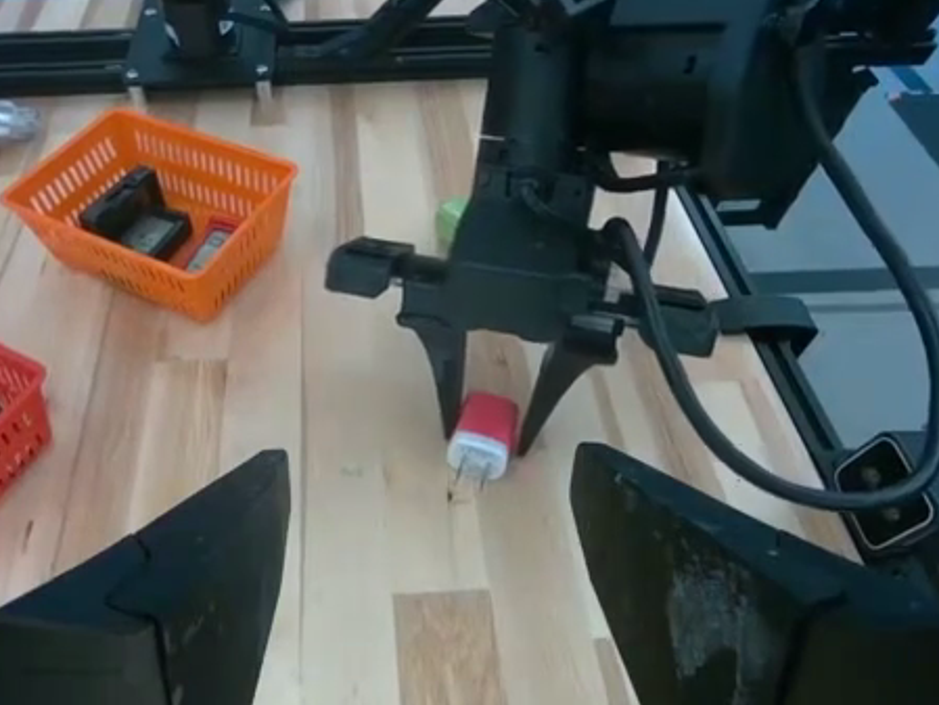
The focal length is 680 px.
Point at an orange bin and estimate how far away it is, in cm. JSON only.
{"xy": [226, 183], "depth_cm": 45.9}
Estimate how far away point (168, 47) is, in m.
0.583
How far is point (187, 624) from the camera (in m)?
0.063
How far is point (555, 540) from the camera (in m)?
0.337
